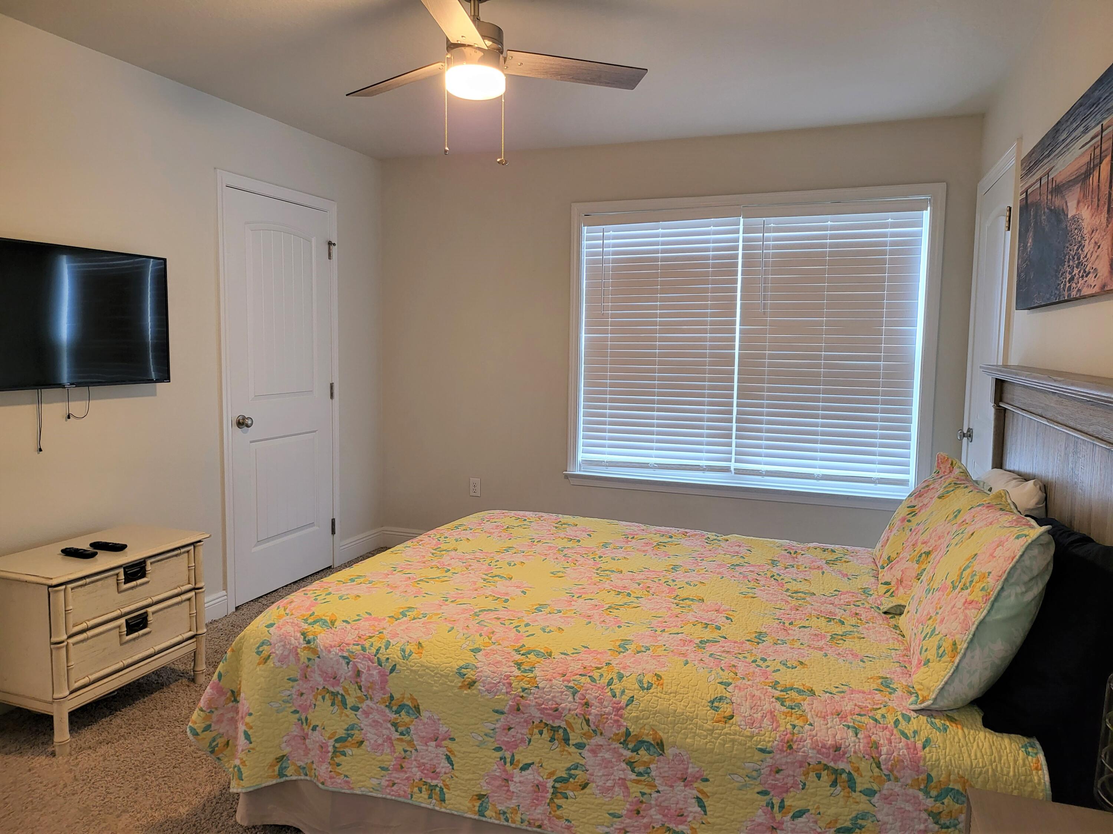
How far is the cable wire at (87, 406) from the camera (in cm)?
295.7
